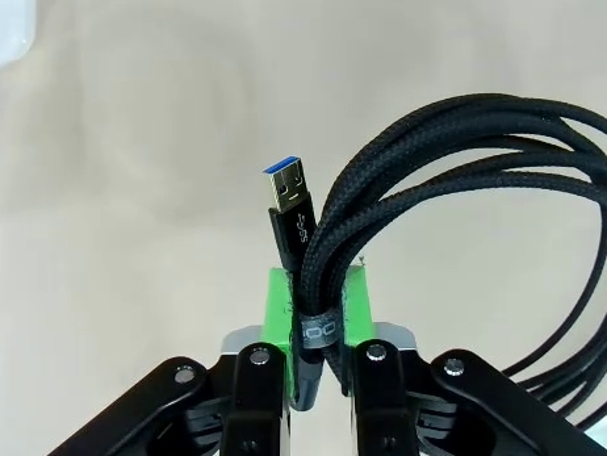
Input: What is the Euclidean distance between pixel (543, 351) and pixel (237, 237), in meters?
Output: I get 0.266 m.
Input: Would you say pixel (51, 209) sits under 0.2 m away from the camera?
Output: No
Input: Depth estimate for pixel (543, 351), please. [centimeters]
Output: The camera is 35.6 cm from pixel (543, 351).
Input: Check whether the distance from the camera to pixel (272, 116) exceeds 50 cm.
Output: No
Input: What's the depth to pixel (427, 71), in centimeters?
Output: I'd estimate 30.6 cm.
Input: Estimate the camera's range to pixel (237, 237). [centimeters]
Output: Depth: 32.7 cm.
